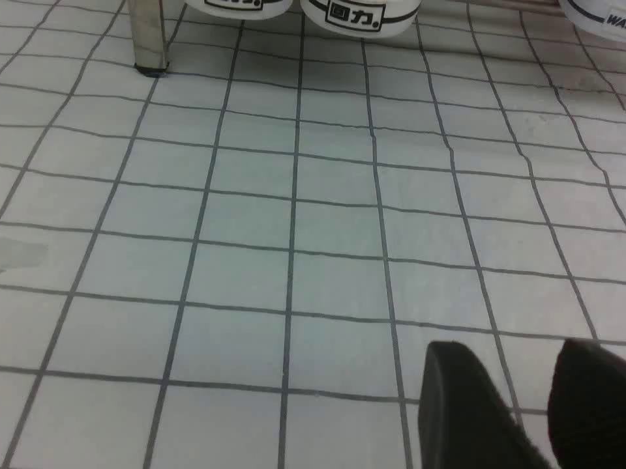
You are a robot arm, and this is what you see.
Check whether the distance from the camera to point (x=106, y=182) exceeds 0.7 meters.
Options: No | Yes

No

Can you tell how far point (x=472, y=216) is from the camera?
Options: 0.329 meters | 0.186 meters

0.329 meters

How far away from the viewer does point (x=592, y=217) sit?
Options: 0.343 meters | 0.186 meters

0.343 meters

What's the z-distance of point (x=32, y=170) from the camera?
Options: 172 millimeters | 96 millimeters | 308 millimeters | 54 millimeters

308 millimeters

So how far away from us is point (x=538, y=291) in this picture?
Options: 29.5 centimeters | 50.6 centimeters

29.5 centimeters

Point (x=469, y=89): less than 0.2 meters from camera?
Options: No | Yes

No

